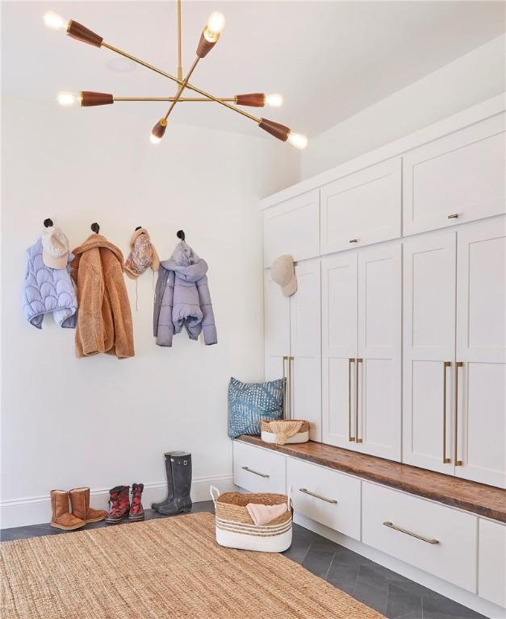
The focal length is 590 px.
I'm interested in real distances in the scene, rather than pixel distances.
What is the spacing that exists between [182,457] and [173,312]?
99 centimetres

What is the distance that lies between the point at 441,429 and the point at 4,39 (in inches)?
117

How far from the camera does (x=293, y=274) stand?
409 cm

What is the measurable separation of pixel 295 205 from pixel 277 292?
663 millimetres

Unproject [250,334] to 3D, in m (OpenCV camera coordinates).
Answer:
(-0.02, 0.19, 4.49)

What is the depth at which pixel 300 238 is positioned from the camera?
4.05m

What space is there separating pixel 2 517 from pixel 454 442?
2712mm

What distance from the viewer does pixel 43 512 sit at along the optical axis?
370cm

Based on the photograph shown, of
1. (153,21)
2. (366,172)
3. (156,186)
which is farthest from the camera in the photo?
(156,186)

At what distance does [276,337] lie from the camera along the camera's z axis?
4.35m

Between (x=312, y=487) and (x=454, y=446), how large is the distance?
3.16 ft

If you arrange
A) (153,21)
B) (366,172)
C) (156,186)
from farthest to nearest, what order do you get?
(156,186) → (366,172) → (153,21)

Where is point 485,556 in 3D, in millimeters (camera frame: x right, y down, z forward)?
(924, 984, 2330)

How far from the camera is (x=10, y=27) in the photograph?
2.92m

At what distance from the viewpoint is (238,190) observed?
451 cm

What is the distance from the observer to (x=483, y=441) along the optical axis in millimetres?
2633

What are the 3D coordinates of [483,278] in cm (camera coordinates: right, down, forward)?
(105, -14, 268)

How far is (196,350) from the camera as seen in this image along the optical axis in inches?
169

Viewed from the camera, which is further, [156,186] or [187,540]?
[156,186]

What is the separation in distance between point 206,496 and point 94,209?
218 centimetres

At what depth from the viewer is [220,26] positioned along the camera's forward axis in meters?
1.79

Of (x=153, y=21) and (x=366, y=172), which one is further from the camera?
(x=366, y=172)

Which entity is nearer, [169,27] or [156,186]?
[169,27]
